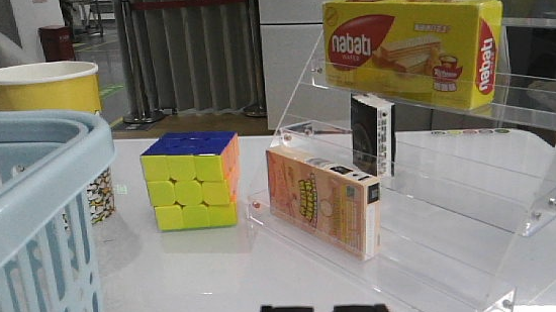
How much jaw opening does the yellow wafer box near (415, 49) require (cm)? Round it. Format: JSON
Answer:
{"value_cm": 9}
